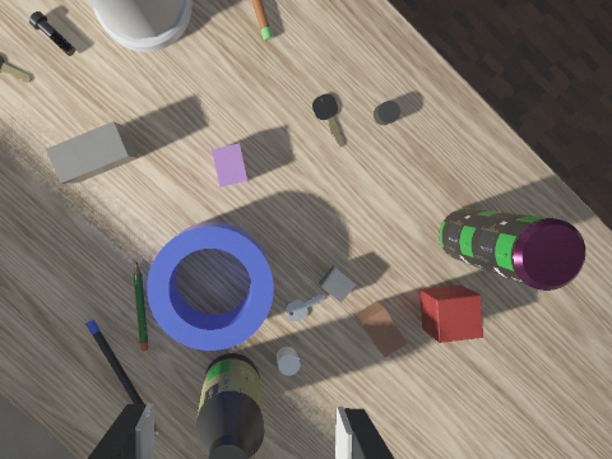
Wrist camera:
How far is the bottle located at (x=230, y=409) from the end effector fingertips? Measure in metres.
0.226 m

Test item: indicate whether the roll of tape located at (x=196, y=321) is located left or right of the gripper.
left

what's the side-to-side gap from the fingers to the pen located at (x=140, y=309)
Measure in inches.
left by 4.4 in

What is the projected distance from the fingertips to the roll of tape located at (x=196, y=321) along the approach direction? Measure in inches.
10.9 in

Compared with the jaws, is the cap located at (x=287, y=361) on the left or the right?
right

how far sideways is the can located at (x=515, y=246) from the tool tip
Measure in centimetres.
right by 19.2 cm

